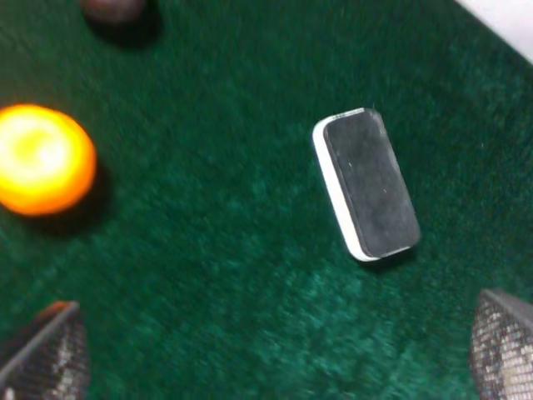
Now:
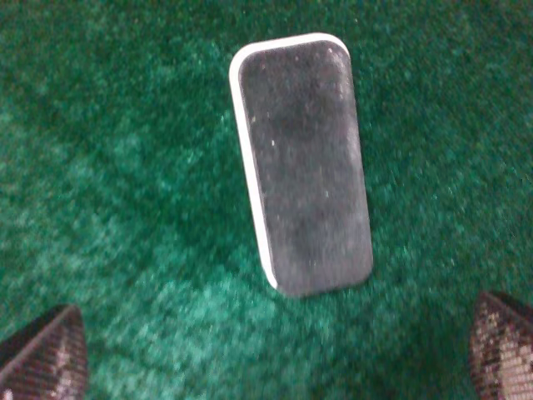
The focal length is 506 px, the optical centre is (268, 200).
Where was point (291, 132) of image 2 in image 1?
[357, 159]
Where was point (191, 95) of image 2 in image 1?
[291, 154]
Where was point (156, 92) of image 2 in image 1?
[272, 154]
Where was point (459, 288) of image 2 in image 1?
[472, 257]
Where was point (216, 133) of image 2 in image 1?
[308, 174]
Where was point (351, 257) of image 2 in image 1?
[405, 230]
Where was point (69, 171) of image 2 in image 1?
[228, 205]
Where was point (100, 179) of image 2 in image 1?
[246, 208]
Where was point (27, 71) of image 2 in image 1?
[201, 150]
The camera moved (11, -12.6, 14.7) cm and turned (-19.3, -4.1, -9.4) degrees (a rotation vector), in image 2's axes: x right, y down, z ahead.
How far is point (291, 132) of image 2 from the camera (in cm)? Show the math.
Same point in image 1: (357, 159)
Lens distortion: small
Without the rotation = (357, 159) rotated by (19.3, 4.1, 9.4) degrees = (425, -5)
Parallax in y = -5 − 132 = -137 px
Pixels from centre = -5 − 200 = -205 px
Depth = (focal length × move down − pixels from centre × move ahead) / parallax = (506 × (-12.6) − (-205) × 14.7) / (-137) = (-6375.6 − (-3013.5)) / (-137) = -3362.1 / (-137) = 24.5 cm
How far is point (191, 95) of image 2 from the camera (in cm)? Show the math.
Same point in image 1: (291, 154)
Lens distortion: small
Without the rotation = (291, 154) rotated by (19.3, 4.1, 9.4) degrees = (354, -22)
Parallax in x = 354 − 191 = 163 px
Pixels from centre = 354 − 268 = 86 px
Depth = (focal length × move right − pixels from centre × move ahead) / parallax = (506 × 11 − 86 × 14.7) / 163 = (5566 − 1264.2) / 163 = 4301.8 / 163 = 26.4 cm
